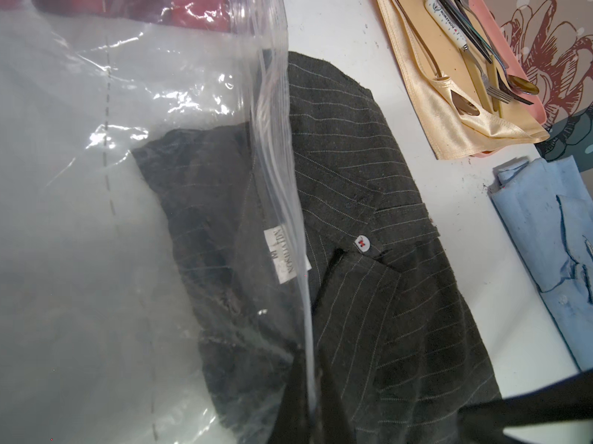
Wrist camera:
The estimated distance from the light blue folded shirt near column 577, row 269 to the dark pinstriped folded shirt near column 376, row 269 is 31 cm.
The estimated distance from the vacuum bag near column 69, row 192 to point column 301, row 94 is 16 cm.
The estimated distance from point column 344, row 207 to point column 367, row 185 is 3 cm.
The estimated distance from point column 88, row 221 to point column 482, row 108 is 44 cm.
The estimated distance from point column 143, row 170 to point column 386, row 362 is 19 cm.
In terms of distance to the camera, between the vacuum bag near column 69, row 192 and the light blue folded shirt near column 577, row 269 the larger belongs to the light blue folded shirt.
